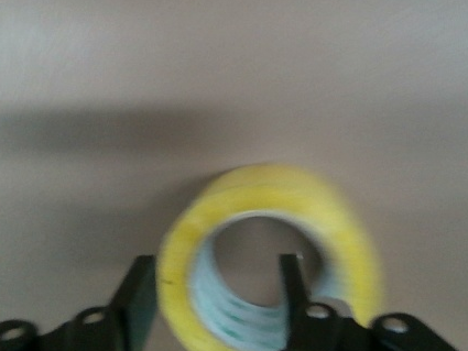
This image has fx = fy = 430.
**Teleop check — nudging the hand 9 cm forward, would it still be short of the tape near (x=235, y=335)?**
Nope

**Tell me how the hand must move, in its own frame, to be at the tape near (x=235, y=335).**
Right by 0.6 cm / down by 6.1 cm / forward by 5.3 cm

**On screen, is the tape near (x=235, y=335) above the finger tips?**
Nope

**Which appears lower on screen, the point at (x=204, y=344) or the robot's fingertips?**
The point at (x=204, y=344)

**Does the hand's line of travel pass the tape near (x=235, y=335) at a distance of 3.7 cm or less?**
Nope

